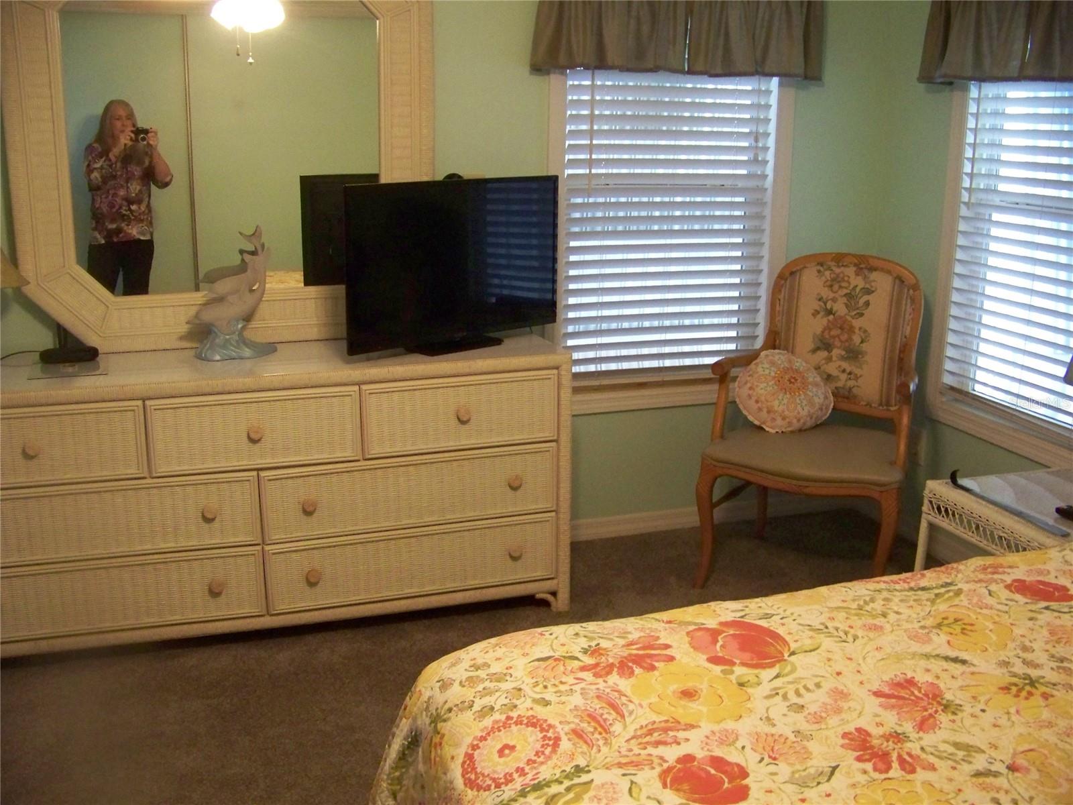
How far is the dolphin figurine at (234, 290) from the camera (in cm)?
298.5
